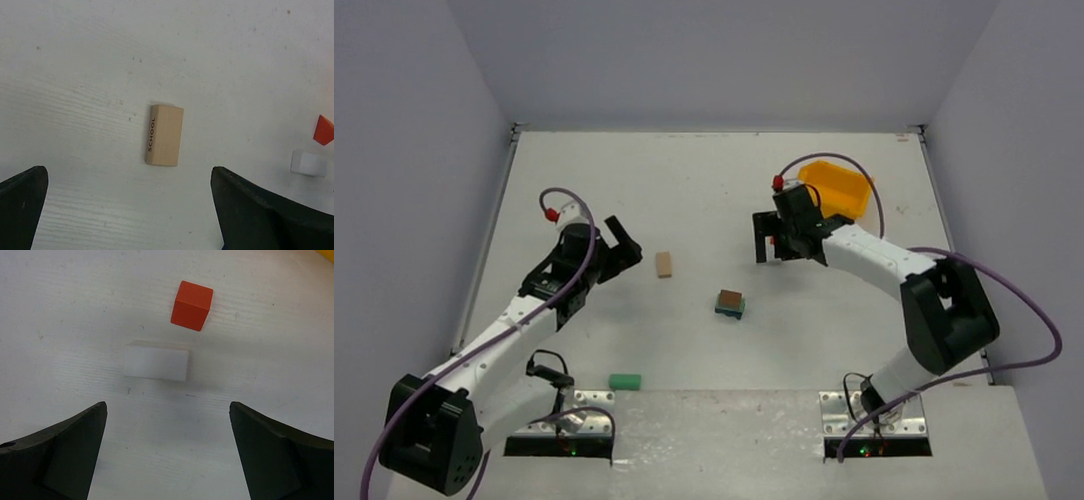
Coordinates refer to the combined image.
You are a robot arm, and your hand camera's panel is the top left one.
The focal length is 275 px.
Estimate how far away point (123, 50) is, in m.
0.259
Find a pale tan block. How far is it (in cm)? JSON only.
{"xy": [164, 136], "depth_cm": 26.8}
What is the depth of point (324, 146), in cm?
40.7
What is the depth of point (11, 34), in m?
0.217
